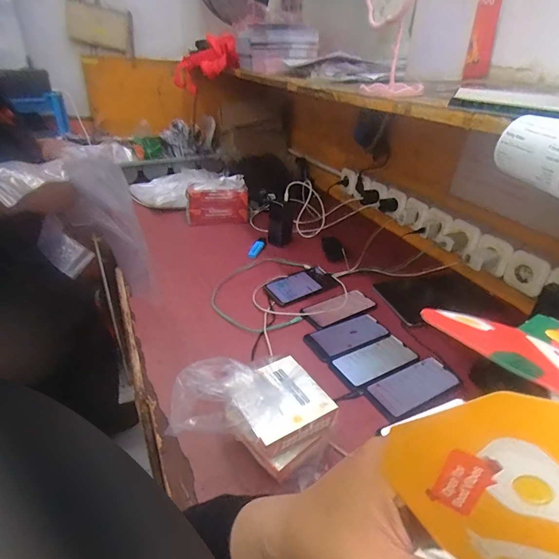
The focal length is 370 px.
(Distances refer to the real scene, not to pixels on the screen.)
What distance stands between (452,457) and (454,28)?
29.87 inches

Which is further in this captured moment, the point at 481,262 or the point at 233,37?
the point at 233,37

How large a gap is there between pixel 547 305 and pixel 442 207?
340 mm

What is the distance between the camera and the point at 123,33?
1.381 meters

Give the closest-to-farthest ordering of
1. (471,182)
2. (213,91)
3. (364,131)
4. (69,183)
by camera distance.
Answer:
(69,183), (471,182), (364,131), (213,91)

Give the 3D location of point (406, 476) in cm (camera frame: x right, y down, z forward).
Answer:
(5.4, 8.4, 15.9)

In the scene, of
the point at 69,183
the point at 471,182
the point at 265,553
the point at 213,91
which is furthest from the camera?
the point at 213,91

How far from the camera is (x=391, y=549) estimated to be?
6.36 inches

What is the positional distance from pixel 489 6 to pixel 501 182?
13.82 inches

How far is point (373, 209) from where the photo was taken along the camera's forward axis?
3.334 feet

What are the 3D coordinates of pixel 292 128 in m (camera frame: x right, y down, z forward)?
(0.052, -0.612, 1.499)

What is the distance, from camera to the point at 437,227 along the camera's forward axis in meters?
0.904

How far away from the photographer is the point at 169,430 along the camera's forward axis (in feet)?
1.359

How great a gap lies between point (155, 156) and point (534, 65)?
113.2 centimetres

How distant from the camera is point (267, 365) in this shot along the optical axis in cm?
52.6

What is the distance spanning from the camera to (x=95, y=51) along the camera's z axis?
1.348 m

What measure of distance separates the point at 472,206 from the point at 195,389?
776 millimetres

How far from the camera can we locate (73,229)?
656mm

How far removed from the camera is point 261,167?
1.180m

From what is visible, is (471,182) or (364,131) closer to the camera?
(471,182)

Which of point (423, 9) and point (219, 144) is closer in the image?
point (423, 9)

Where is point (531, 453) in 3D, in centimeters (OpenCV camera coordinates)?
(8.5, 5.9, 12.5)

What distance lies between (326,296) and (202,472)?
17.96 inches
